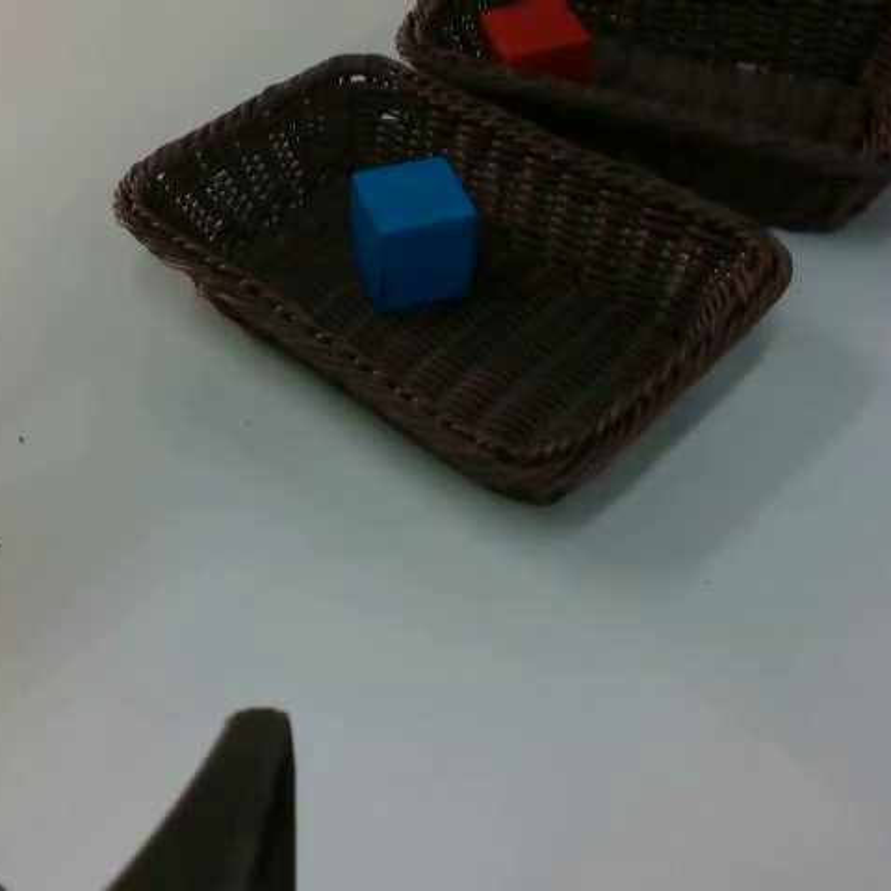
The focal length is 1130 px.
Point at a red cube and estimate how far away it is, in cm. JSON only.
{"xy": [535, 36], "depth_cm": 63.3}
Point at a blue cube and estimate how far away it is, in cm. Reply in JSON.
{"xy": [413, 231], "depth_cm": 53.3}
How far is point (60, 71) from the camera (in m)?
0.767
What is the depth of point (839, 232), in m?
0.615
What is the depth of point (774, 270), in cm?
49.6
